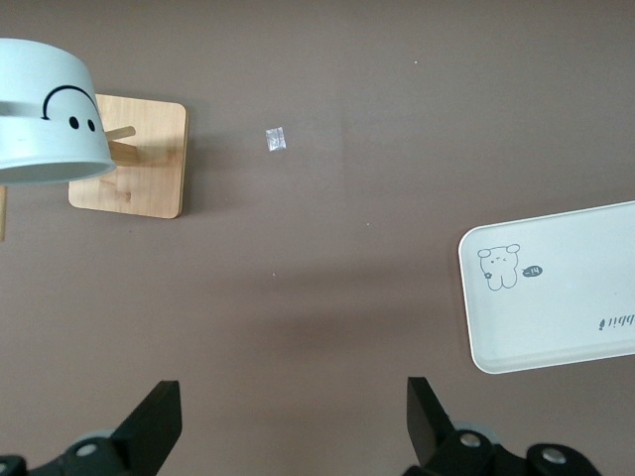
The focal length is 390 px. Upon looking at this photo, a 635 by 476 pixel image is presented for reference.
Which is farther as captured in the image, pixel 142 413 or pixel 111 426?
pixel 111 426

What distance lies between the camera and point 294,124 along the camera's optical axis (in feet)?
1.734

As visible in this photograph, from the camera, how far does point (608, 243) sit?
53.2 centimetres

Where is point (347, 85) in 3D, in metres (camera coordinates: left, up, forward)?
(-0.037, 0.213, 0.520)

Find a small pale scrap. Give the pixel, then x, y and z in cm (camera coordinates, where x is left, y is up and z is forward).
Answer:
(276,140), at (6.1, 14.1, 53.2)

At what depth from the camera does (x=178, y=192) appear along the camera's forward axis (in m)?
0.534

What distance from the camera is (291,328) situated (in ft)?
1.847

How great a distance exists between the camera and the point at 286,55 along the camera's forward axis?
518 mm

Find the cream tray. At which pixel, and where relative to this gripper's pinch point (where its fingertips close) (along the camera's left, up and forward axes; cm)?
(556, 297), offset (-34.6, -1.7, 38.0)

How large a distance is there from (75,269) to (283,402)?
366 millimetres

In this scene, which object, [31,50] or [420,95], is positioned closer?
[31,50]

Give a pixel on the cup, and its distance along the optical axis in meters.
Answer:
(45, 114), 0.263 meters

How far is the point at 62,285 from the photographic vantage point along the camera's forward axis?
22.32 inches

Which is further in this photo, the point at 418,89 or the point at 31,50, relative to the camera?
the point at 418,89

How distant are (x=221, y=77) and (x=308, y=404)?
48.6 cm

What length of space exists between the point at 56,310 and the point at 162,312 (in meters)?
0.163

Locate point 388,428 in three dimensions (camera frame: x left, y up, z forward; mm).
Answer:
(-102, -282, 577)

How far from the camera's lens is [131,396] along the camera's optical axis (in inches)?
22.97

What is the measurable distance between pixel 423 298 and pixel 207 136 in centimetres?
38.1

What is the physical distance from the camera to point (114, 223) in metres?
0.553
